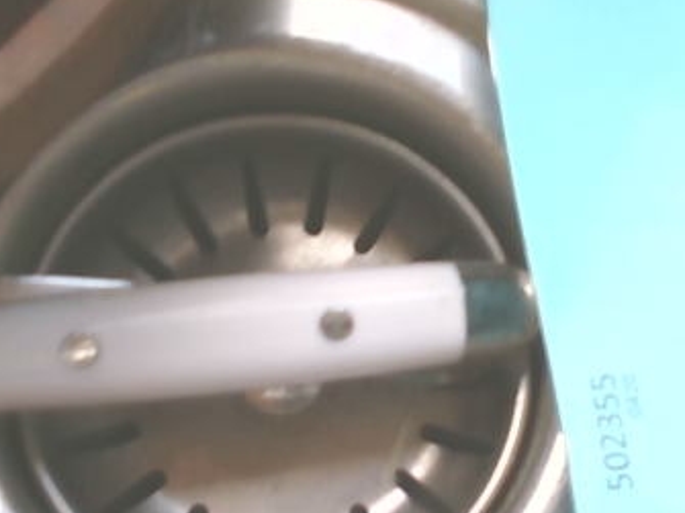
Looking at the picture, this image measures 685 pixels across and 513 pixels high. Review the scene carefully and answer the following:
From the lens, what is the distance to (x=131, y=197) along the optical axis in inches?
7.77

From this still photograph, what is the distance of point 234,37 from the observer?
0.189 meters

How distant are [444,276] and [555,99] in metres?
0.033

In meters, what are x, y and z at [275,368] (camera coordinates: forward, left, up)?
(0.172, 0.009, -0.016)

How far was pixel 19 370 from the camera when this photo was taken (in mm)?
172

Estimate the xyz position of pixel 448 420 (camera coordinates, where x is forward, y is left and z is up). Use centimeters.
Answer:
(19.6, -1.7, -2.6)

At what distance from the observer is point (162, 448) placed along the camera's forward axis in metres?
0.195

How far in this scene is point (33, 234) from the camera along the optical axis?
7.57 inches

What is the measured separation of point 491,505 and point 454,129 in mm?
58

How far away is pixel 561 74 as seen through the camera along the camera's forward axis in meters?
0.187

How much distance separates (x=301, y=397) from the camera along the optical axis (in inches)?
7.71

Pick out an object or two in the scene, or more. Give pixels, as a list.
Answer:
- teal knife (671, 268)

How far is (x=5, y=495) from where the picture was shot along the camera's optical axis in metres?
0.188

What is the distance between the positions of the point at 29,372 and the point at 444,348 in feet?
0.187
